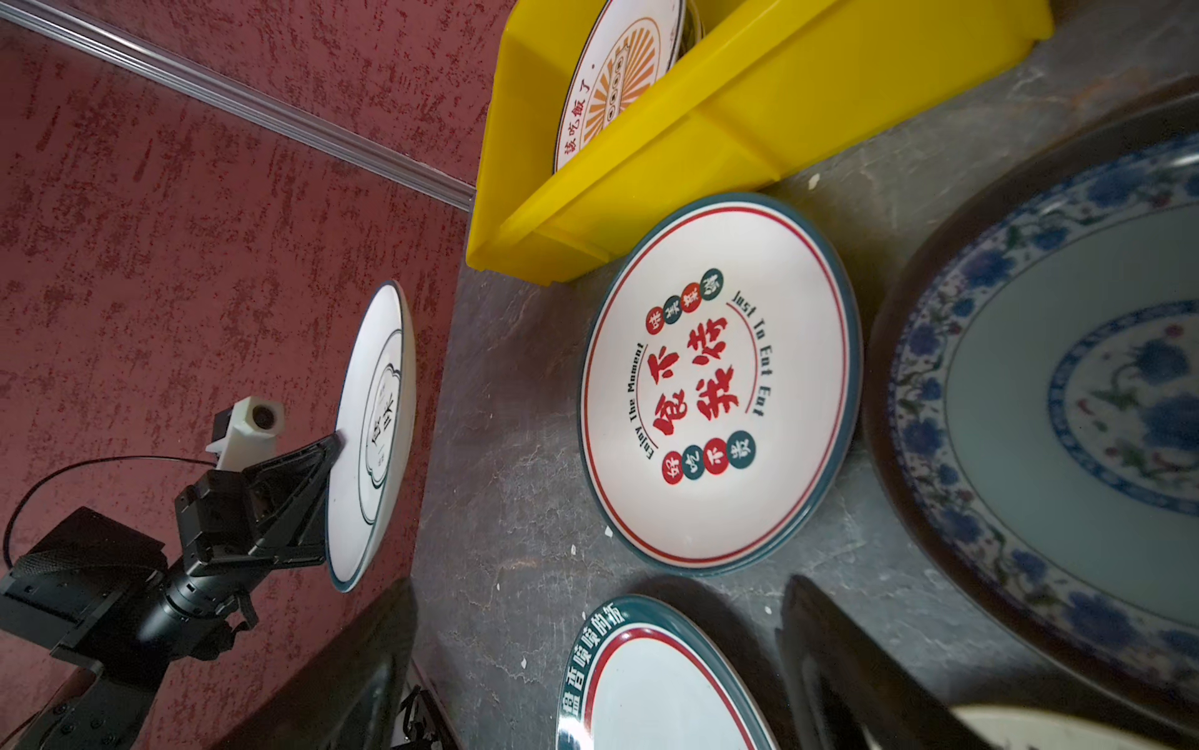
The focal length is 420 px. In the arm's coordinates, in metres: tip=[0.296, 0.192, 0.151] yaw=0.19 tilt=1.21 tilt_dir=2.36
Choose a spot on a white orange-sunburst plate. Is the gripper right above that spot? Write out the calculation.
White orange-sunburst plate: at (617, 85)
Going straight down, the gripper lands at: (877, 583)
Gap right in the picture ~ -0.087 m
Gap up in the picture ~ 0.341 m
Picture right, in the arm's axes = (cos(yaw), sin(yaw)) = (cos(0.19), sin(0.19)) = (0.982, 0.189)
Picture up, in the arm's axes = (-sin(yaw), cos(yaw)) = (-0.189, 0.982)
Move = gap right * picture right + gap up * picture up = -0.087 * (0.982, 0.189) + 0.341 * (-0.189, 0.982) = (-0.150, 0.318) m
Goal = tip + move = (0.296, 0.192) + (-0.150, 0.318) = (0.146, 0.510) m
Length of the move = sqrt((-0.150)**2 + 0.318**2) = 0.352 m
Lined up (within 0.02 m)? 0.352 >= 0.02, so no
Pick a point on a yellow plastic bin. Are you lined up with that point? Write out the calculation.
Yellow plastic bin: at (747, 149)
Going straight down, the gripper lands at: (877, 583)
Gap right in the picture ~ 0.008 m (measured parallel to the ground, though from here the point appears left of the landing spot)
Gap up in the picture ~ 0.181 m
Picture right, in the arm's axes = (cos(yaw), sin(yaw)) = (cos(0.19), sin(0.19)) = (0.982, 0.189)
Picture up, in the arm's axes = (-sin(yaw), cos(yaw)) = (-0.189, 0.982)
Move = gap right * picture right + gap up * picture up = 0.008 * (0.982, 0.189) + 0.181 * (-0.189, 0.982) = (-0.026, 0.179) m
Goal = tip + move = (0.296, 0.192) + (-0.026, 0.179) = (0.270, 0.371) m
Length of the move = sqrt((-0.026)**2 + 0.179**2) = 0.181 m
Lined up (within 0.02 m)? 0.181 >= 0.02, so no
